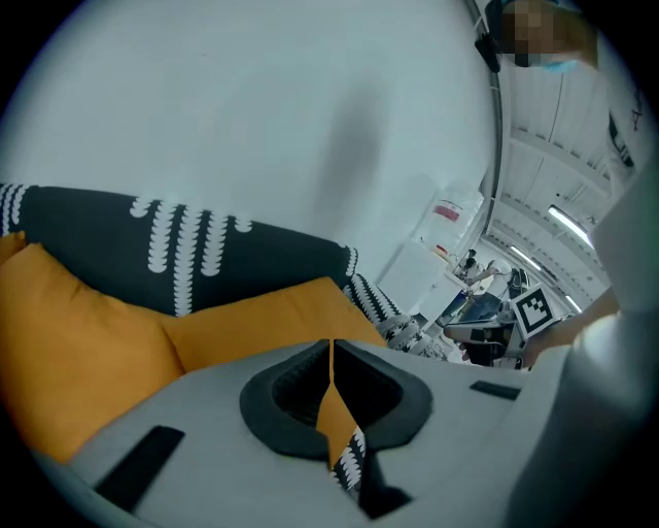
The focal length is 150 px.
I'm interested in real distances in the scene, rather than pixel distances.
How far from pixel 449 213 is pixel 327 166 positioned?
79.1cm

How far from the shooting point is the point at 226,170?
1.044 ft

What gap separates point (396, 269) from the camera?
98.7 centimetres

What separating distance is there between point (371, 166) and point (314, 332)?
60.2 cm

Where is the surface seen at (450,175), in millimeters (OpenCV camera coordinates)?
(891, -628, 900)

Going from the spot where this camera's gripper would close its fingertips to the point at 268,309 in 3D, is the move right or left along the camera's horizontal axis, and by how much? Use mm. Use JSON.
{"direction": "left", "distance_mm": 144}

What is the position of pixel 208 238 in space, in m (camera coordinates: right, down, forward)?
(-0.302, -0.053, 0.324)

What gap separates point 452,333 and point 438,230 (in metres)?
0.837

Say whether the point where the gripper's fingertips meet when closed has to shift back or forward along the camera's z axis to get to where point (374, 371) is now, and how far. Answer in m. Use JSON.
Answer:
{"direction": "back", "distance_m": 0.043}

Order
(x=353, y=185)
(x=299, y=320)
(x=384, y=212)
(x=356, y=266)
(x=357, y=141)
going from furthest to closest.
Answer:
(x=356, y=266) > (x=384, y=212) > (x=353, y=185) > (x=357, y=141) > (x=299, y=320)

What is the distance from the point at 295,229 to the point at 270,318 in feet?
1.051

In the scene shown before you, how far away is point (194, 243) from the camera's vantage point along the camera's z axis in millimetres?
303

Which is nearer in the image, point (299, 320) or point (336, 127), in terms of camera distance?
point (299, 320)

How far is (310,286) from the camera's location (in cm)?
48.2

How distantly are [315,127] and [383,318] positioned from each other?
2.238 feet

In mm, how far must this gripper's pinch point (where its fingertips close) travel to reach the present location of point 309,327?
262

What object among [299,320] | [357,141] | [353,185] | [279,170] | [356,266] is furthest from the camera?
[356,266]

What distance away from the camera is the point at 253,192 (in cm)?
39.0

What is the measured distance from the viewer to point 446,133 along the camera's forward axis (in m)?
0.638

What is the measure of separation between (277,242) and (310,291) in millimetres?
180

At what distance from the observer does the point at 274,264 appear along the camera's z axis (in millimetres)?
460

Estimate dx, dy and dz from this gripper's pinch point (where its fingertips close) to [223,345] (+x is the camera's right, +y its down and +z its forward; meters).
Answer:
(-0.181, 0.086, 0.094)

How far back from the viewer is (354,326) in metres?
0.439

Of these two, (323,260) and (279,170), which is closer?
(279,170)

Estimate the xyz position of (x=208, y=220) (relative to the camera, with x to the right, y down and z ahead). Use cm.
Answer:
(-30.5, -10.0, 32.4)

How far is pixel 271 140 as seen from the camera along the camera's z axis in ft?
1.100
